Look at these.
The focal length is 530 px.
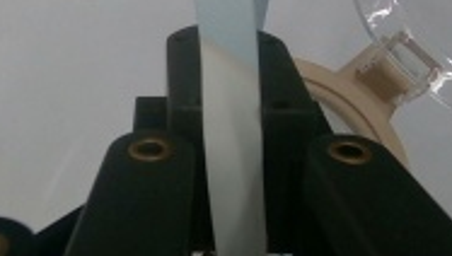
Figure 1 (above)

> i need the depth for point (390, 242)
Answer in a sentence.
By my estimate, point (390, 242) is 63 millimetres from the camera.
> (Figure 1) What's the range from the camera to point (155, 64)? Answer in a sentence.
Point (155, 64) sits 250 millimetres from the camera.
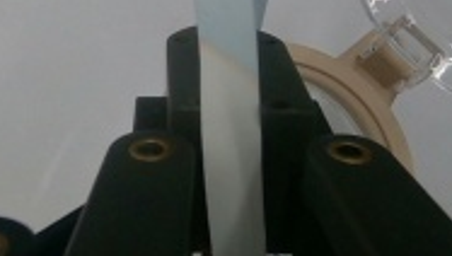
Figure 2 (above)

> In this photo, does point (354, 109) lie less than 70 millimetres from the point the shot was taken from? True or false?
False.
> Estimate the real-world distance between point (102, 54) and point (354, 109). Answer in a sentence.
The vector from point (102, 54) to point (354, 109) has a length of 130 millimetres.
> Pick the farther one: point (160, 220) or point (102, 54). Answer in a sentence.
Comparing point (160, 220) with point (102, 54), the object at greater depth is point (102, 54).
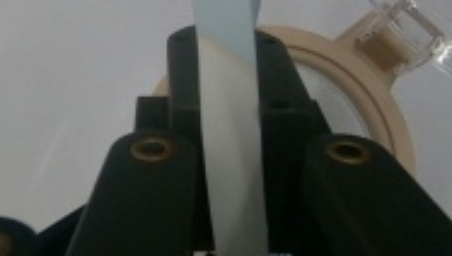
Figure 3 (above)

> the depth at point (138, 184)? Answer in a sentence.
The z-distance from the camera to point (138, 184) is 71 millimetres.
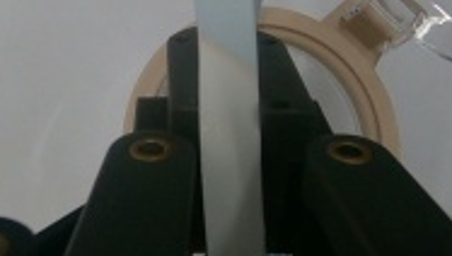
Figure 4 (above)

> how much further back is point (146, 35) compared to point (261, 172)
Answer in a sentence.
With point (261, 172) set to zero depth, point (146, 35) sits at 155 millimetres.
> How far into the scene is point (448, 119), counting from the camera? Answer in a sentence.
The camera depth at point (448, 119) is 266 millimetres.
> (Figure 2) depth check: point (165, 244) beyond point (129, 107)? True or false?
False.
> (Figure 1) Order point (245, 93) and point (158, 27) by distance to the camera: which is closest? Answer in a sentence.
Looking at point (245, 93) and point (158, 27), what sits nearer the lens is point (245, 93).
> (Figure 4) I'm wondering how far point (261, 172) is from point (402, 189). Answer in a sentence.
In the real scene, point (402, 189) and point (261, 172) are separated by 23 millimetres, point to point.
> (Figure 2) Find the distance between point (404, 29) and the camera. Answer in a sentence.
The camera sees point (404, 29) at a depth of 144 millimetres.
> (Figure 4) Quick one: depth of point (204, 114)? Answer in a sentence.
In camera coordinates, point (204, 114) has a depth of 85 millimetres.
